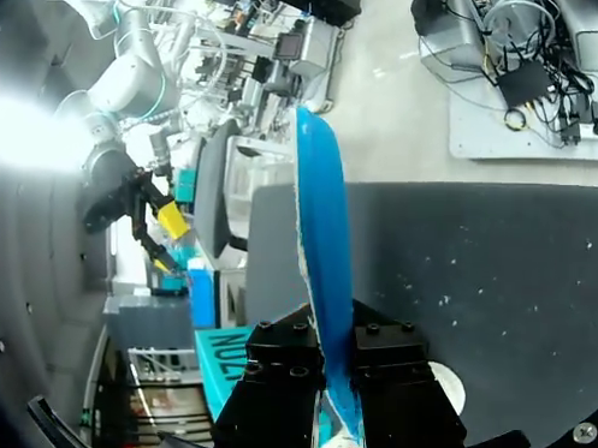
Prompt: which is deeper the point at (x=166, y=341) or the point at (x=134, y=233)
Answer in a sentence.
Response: My answer is the point at (x=166, y=341).

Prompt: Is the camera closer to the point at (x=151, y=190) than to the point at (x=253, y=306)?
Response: Yes.

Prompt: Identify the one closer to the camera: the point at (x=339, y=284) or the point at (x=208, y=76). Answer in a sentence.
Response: The point at (x=339, y=284) is nearer the lens.

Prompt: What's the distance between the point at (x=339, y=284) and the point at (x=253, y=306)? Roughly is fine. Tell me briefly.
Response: Somewhere around 61 centimetres.

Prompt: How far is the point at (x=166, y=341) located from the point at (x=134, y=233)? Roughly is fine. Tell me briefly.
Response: ~162 centimetres

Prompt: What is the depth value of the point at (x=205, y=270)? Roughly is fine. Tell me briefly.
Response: 144 centimetres from the camera.

